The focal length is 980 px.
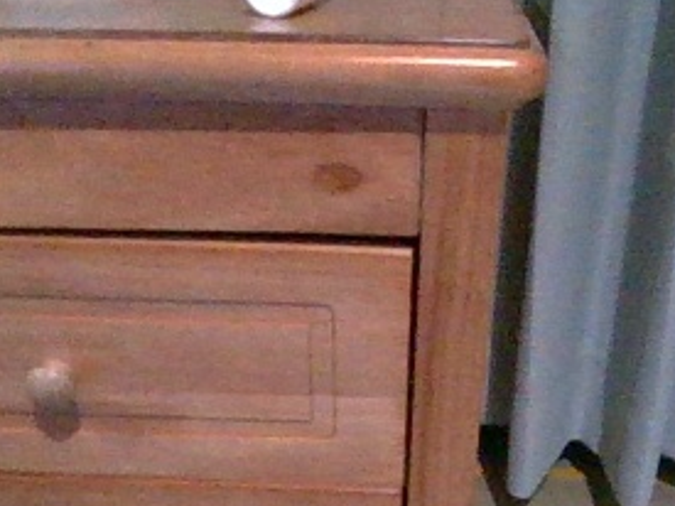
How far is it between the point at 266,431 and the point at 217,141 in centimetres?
16.6

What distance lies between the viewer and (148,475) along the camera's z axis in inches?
22.34

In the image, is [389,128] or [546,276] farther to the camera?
[546,276]

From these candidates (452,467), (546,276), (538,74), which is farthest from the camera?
(546,276)

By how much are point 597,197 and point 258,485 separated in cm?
41.5

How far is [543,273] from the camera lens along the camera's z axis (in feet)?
2.715

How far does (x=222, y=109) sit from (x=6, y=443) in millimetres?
246

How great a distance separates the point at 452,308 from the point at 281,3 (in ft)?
0.552

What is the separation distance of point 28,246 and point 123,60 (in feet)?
0.390

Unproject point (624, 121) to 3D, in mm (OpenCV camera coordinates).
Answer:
(234, -105, 806)

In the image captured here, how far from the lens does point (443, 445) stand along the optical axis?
1.750ft

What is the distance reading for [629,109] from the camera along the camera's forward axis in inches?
31.68

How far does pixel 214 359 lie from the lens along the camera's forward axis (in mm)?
529

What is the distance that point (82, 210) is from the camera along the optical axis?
50.5 centimetres

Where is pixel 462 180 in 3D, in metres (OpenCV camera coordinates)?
(0.060, -0.033, 0.472)

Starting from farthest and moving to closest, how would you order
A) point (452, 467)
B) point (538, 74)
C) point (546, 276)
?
point (546, 276) → point (452, 467) → point (538, 74)

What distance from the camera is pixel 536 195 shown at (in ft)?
2.639

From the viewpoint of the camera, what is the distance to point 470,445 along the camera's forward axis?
1.771ft

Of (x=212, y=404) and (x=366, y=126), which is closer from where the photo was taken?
(x=366, y=126)

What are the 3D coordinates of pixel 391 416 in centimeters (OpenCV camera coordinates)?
(3.0, 9.0, 53.2)

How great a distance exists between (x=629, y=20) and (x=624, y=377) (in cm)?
30.9

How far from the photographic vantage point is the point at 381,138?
0.470 m
